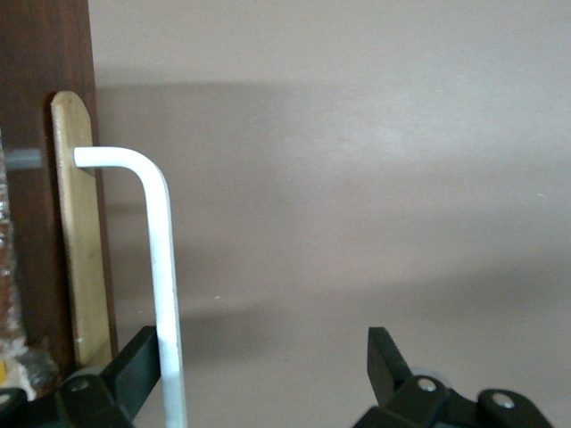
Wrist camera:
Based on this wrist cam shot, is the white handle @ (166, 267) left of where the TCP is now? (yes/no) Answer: yes
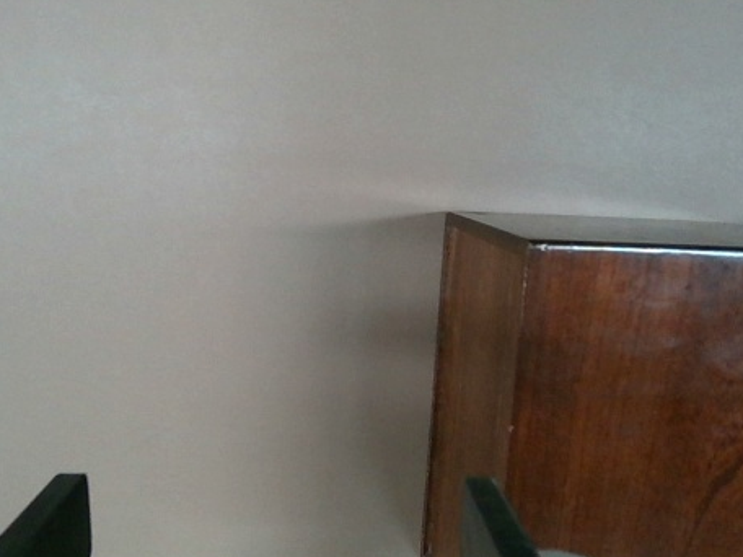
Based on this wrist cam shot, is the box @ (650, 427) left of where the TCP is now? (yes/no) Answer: no
